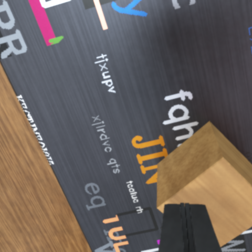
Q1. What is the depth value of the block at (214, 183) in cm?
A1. 12.8 centimetres

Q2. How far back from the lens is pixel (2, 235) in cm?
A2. 148.2 centimetres

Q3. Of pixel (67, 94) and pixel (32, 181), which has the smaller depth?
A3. Pixel (67, 94)

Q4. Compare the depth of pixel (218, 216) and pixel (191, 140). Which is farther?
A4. Pixel (191, 140)

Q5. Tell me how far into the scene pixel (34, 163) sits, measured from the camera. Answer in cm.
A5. 129.5 centimetres

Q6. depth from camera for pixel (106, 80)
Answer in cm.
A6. 15.4 centimetres

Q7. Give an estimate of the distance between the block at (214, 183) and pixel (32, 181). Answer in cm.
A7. 129.9 centimetres

